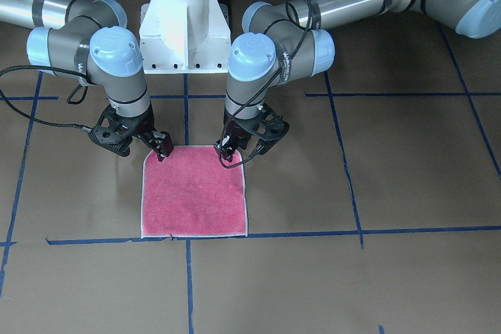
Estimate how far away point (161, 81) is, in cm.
101.3
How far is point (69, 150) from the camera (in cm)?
91.6
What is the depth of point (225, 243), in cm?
83.2
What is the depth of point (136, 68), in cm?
60.4
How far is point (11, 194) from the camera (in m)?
0.856
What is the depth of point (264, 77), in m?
0.629
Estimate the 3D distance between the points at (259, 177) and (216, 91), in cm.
27.7
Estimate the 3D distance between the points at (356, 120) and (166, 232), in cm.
58.7
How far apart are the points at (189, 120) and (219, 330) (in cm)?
52.1
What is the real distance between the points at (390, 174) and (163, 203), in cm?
56.8
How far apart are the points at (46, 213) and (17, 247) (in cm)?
9.2
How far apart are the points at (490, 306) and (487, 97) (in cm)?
60.0
